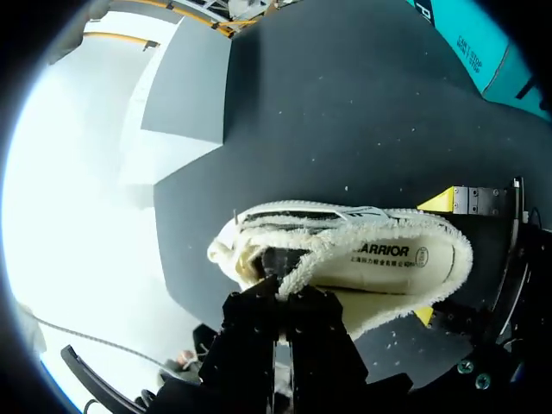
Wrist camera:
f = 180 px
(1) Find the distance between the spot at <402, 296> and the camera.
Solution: 116 millimeters
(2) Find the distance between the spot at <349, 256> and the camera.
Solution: 149 millimeters
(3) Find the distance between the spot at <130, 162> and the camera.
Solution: 248 millimeters
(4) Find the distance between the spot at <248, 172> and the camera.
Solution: 245 millimeters
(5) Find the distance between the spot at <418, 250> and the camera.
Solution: 116 millimeters
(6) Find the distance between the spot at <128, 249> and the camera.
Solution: 927 millimeters
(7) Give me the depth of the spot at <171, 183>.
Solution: 394 millimeters
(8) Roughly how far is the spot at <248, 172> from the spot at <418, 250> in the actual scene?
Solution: 220 millimeters
